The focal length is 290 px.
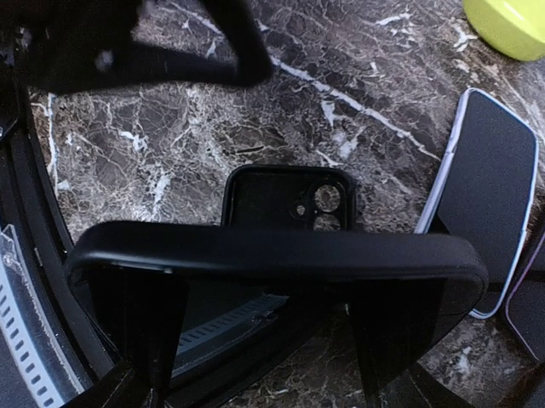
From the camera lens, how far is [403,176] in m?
0.170

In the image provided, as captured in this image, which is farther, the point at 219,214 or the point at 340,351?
the point at 219,214

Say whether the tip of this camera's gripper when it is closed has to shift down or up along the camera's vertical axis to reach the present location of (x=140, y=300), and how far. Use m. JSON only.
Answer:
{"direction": "up", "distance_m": 0.035}

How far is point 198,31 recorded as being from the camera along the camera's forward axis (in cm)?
21.6

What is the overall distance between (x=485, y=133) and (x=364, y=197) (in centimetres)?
10.2

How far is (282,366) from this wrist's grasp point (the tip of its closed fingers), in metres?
0.070

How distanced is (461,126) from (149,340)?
0.669ft

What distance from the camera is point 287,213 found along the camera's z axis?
0.172 m

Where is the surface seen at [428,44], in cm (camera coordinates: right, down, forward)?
(13.6, -13.3, 19.1)

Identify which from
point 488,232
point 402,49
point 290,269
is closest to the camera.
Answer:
point 290,269

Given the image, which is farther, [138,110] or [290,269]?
[138,110]

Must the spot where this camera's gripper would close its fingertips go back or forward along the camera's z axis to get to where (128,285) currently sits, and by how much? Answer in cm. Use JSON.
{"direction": "back", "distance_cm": 5.1}

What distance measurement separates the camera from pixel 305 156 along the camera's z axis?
0.179m

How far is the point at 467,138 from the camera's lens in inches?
6.15

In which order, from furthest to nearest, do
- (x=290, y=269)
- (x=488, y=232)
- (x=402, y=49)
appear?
1. (x=402, y=49)
2. (x=488, y=232)
3. (x=290, y=269)

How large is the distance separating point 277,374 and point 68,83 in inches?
6.70

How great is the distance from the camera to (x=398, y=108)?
0.592 ft

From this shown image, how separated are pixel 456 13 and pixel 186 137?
276mm

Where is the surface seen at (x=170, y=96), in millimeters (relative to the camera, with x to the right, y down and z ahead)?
(-70, -81, 202)

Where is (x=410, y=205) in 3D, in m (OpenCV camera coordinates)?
(0.090, 0.000, 0.165)

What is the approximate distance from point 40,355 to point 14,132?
218mm

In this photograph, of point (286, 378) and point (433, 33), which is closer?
point (286, 378)

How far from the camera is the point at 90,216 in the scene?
0.187 meters

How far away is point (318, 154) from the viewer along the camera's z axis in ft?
0.587

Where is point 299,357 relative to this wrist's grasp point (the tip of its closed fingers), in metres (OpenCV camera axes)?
(0.020, 0.036, 0.057)

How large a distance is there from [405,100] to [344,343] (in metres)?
0.165

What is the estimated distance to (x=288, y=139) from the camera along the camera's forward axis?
0.183 meters
